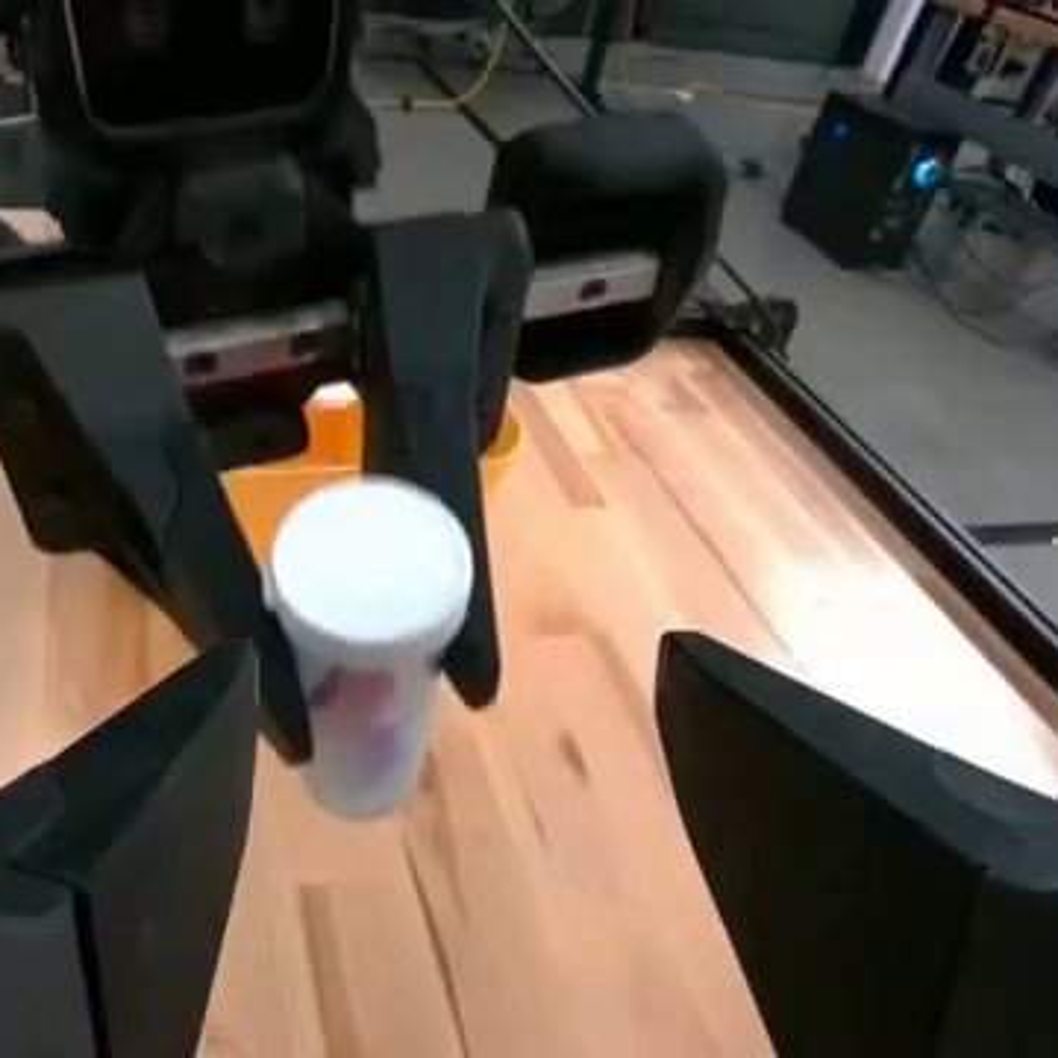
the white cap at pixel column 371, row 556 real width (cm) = 2.6
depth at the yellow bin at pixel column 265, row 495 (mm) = 411
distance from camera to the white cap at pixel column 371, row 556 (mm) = 124
